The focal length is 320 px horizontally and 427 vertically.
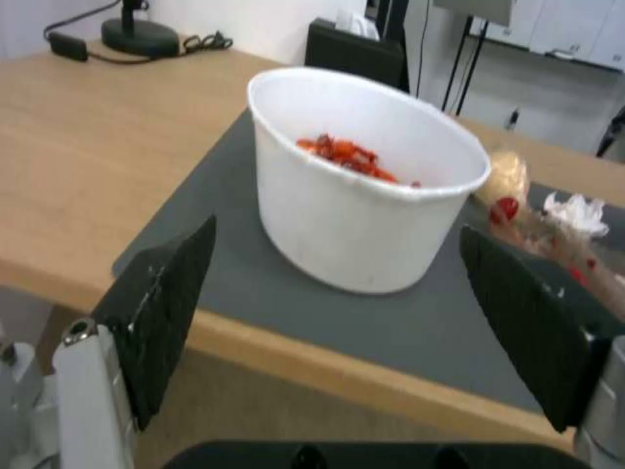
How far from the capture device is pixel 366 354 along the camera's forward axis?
242mm

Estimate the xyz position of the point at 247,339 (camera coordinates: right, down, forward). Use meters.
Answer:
(-0.048, 0.059, 0.239)

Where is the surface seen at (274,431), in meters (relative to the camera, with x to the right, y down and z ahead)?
(-0.120, 0.480, 1.028)

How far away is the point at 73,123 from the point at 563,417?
0.49 m

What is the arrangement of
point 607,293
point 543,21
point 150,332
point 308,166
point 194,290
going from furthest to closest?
point 543,21, point 607,293, point 308,166, point 194,290, point 150,332

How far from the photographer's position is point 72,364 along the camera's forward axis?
0.220 ft

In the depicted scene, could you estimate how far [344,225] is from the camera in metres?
0.24

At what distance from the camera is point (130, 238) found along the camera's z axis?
27.5 centimetres

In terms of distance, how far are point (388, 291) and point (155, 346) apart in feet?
0.75

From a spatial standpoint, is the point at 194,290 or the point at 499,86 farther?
the point at 499,86

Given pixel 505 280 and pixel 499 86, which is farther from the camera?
pixel 499 86

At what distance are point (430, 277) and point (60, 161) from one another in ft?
1.29

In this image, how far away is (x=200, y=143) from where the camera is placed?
416mm

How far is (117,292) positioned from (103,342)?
1.4cm

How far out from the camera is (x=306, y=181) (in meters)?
0.23

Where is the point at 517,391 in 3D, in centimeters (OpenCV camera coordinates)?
(15.8, 9.1, 24.1)

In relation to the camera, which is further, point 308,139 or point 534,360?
point 308,139

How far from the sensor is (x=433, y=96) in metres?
2.80

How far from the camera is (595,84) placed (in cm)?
259.8

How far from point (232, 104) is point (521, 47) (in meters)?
2.79

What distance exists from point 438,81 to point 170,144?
2.83 metres

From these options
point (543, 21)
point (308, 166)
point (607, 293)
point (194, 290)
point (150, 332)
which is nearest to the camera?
point (150, 332)

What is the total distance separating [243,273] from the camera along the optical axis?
0.27 meters
